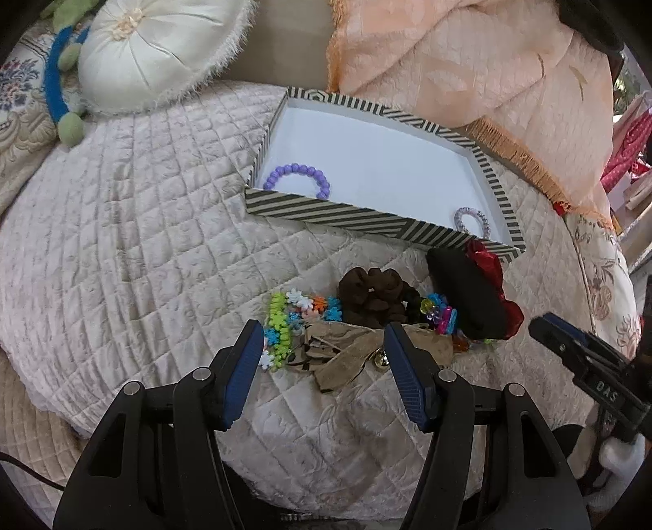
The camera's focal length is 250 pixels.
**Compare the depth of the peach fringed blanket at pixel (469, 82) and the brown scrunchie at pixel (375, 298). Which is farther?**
peach fringed blanket

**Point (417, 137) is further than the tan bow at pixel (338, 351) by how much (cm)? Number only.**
20

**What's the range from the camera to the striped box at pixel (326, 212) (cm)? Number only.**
22

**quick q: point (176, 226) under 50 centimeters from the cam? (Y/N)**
Y

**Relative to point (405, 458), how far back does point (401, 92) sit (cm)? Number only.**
21

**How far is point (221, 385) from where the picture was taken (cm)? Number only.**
7

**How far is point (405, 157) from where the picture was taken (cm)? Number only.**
32

